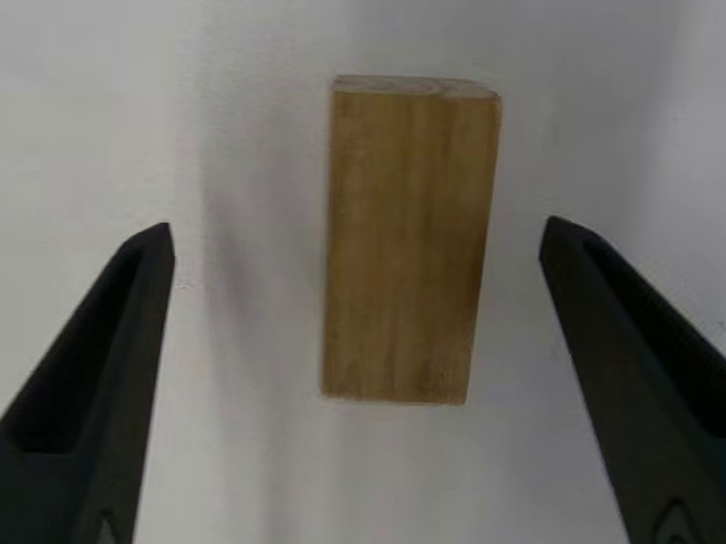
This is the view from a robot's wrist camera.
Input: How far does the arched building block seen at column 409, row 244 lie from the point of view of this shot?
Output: 119 mm
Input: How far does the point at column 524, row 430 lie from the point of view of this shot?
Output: 164 mm
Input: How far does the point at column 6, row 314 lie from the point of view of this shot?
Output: 154 mm
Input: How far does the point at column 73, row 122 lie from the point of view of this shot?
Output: 137 mm
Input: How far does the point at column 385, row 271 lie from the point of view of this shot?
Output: 121 mm
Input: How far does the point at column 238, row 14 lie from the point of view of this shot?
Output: 129 mm
